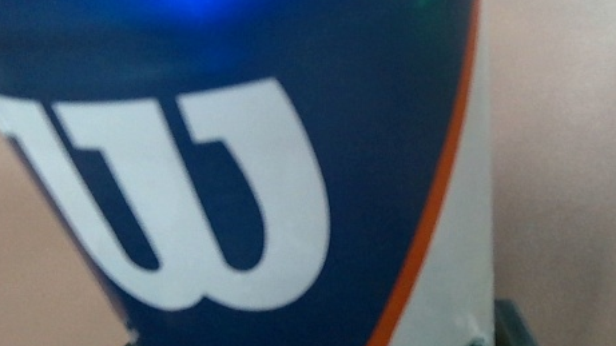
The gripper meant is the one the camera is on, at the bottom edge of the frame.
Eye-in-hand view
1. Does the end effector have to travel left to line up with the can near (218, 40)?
yes
